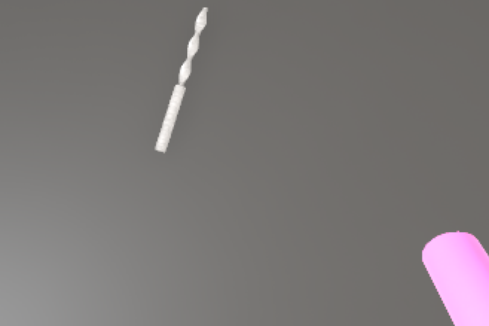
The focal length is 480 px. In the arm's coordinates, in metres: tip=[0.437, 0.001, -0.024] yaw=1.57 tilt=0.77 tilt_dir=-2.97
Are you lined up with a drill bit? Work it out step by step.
Drill bit: at (180, 87)
Where the gripper would land if it went straight down: (232, 242)
Gap right in the image ≈ -0.020 m
Gap up in the image ≈ 0.062 m
Image right, in the arm's axes = (cos(yaw), sin(yaw)) = (cos(1.57), sin(1.57)) = (0.001, 1.000)
Image up, in the arm's axes = (-sin(yaw), cos(yaw)) = (-1.000, 0.001)
Move = gap right * image right + gap up * image up = -0.020 * (0.001, 1.000) + 0.062 * (-1.000, 0.001) = (-0.062, -0.020) m
Target = tip + move = (0.437, 0.001) + (-0.062, -0.020) = (0.375, -0.019) m
Length of the move = sqrt((-0.062)^2 + (-0.020)^2) = 0.065 m
Lined up (within 0.02 m)? 0.065 >= 0.02, so no
